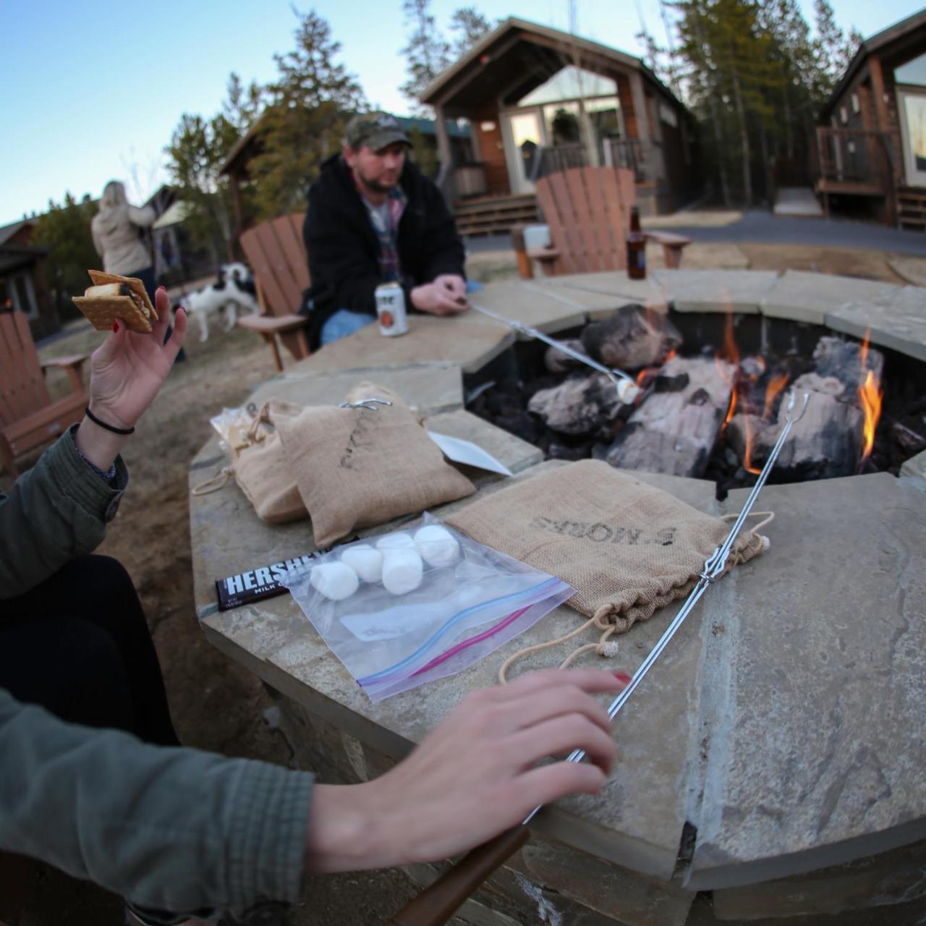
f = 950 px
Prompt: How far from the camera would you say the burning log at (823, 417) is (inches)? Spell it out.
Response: forty-nine inches

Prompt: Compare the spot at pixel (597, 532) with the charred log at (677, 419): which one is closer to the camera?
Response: the spot at pixel (597, 532)

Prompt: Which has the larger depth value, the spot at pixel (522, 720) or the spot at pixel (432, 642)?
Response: the spot at pixel (432, 642)

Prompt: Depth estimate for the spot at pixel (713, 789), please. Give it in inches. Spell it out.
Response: thirty-one inches

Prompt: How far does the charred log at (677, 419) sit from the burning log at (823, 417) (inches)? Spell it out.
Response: seven inches

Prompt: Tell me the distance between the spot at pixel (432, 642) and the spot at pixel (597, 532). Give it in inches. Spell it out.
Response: nine inches

